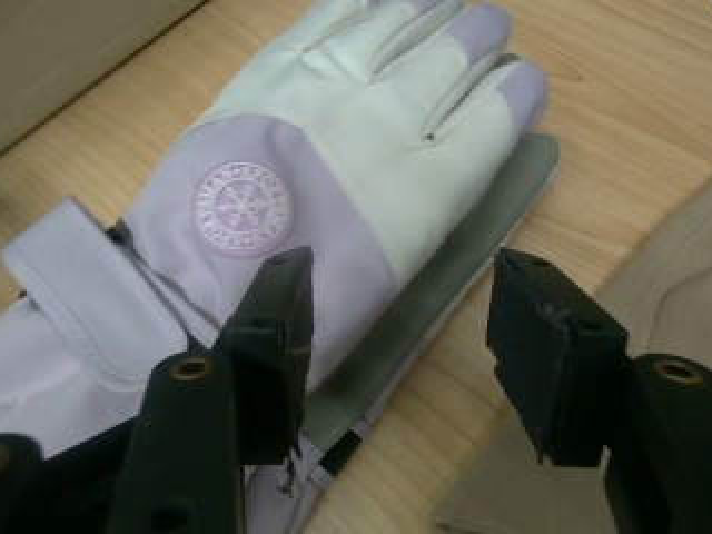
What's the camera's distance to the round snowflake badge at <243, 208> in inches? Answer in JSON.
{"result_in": 5.5}
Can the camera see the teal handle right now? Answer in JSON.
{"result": false}
